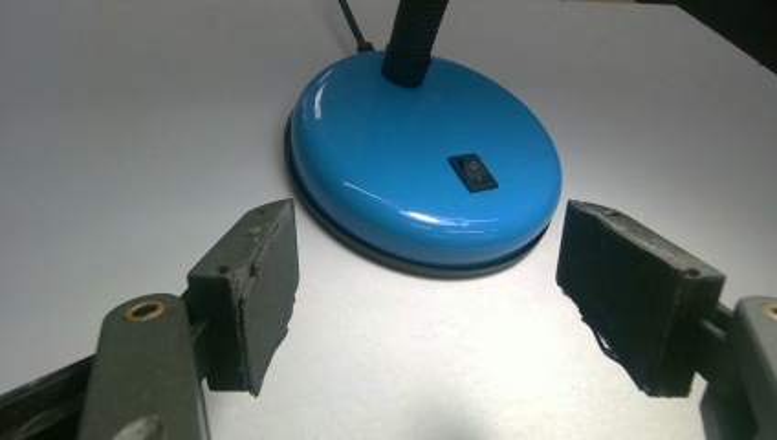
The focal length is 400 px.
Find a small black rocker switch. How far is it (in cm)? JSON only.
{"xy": [473, 171], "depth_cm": 17.7}
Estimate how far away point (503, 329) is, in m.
0.16
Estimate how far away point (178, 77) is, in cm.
21.1
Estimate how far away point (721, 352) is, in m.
0.06
